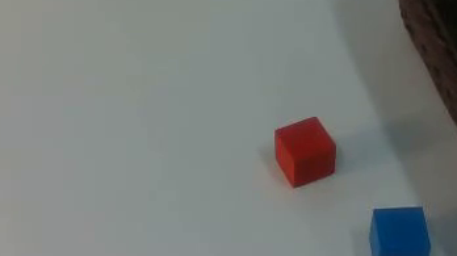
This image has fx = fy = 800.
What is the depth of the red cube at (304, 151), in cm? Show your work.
Physical size ≈ 4.0 cm
Opposite edges: (294, 122), (315, 181)
Size in pixels = √((315 - 294)² + (181 - 122)²) = 63 px
Distance = focal length · physical size / size in pixels = 800 · 4.0 / 63 = 50.8 cm
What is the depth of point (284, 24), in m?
0.619
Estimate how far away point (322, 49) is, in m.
0.599
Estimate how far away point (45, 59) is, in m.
0.596
